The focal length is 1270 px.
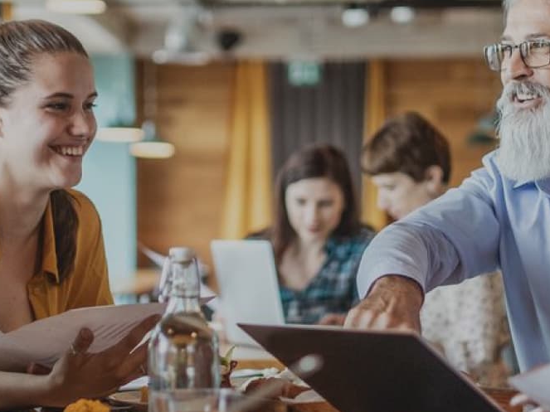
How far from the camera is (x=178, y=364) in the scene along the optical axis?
180 cm

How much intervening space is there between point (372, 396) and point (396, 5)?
9.29m

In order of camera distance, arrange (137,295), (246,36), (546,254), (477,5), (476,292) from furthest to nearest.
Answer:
(246,36) → (477,5) → (137,295) → (476,292) → (546,254)

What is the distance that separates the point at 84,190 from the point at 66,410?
12172mm

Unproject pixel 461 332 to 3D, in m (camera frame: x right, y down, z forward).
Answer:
(0.65, 0.44, 4.41)

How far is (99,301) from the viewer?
2899mm

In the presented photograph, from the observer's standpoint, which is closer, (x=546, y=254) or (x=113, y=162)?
(x=546, y=254)

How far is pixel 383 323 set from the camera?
195 cm

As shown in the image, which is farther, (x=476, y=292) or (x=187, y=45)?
(x=187, y=45)

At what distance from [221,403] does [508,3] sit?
1.42 m

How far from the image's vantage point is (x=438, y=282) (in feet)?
8.23

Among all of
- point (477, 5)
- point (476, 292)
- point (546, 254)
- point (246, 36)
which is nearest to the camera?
point (546, 254)

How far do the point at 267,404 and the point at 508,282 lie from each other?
1.02m

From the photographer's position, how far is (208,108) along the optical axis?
1425cm

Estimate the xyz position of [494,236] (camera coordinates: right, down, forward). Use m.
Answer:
(0.46, 0.06, 2.68)

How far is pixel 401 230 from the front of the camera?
2.42 m

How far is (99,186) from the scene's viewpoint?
13.8 meters

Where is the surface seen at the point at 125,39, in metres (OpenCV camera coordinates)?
(-1.59, -1.78, 13.48)

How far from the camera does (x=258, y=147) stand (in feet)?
46.1

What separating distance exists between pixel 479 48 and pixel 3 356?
39.1ft

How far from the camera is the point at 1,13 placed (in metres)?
11.3

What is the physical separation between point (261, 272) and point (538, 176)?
6.82 ft

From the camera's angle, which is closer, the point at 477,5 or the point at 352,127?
the point at 477,5
